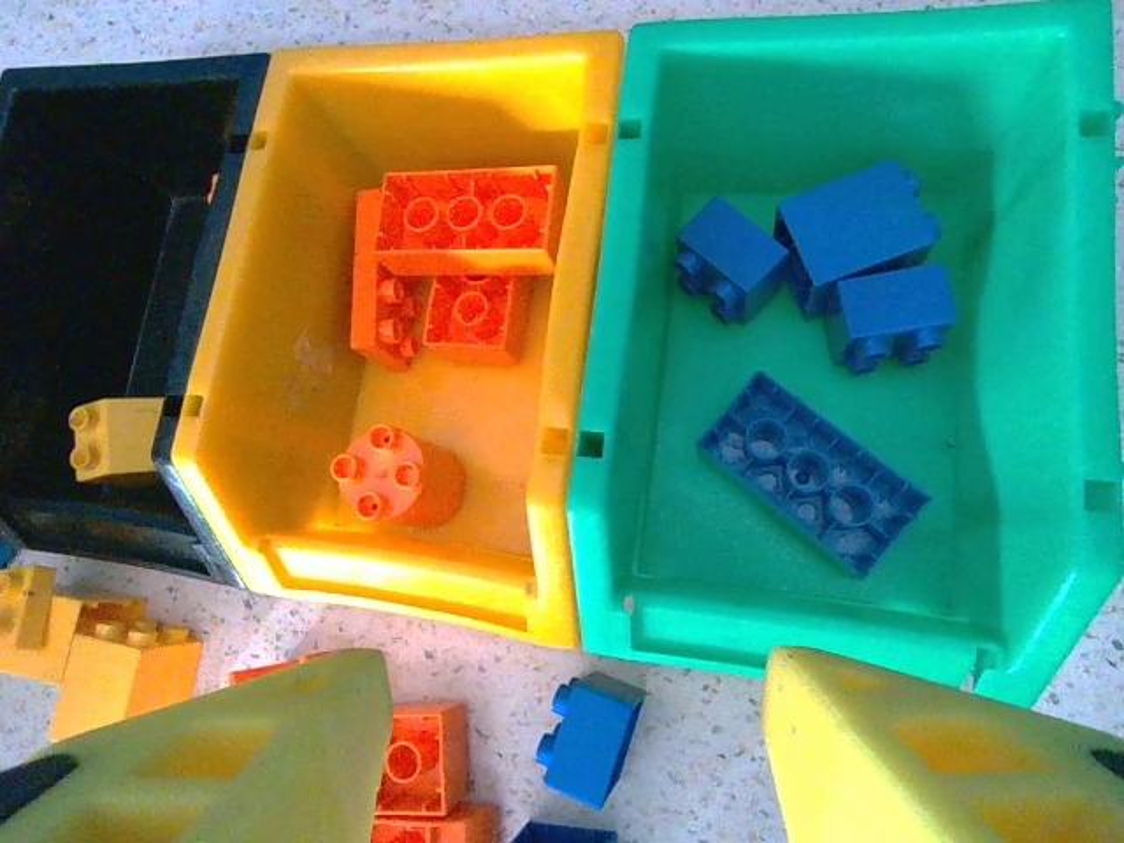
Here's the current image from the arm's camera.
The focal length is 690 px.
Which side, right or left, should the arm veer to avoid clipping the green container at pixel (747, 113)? left
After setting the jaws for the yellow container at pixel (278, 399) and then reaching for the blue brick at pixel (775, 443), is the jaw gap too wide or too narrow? too wide
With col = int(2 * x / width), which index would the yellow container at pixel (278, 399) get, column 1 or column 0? column 0
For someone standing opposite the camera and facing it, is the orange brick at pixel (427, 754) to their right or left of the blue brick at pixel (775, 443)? right
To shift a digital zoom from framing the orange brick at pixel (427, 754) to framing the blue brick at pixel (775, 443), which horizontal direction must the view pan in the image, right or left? right
